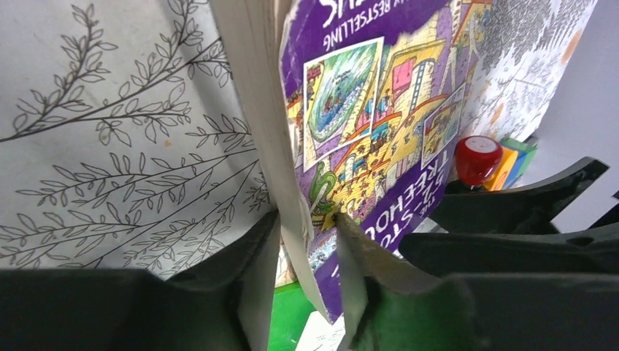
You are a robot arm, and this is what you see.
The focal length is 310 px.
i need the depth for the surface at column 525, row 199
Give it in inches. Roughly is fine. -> 9
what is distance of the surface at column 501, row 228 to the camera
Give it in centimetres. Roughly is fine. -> 24
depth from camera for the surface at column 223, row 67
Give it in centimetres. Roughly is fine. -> 10
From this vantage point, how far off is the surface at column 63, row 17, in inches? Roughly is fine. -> 3
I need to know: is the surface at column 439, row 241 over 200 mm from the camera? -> No.
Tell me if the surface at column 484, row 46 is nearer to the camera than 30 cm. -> Yes.
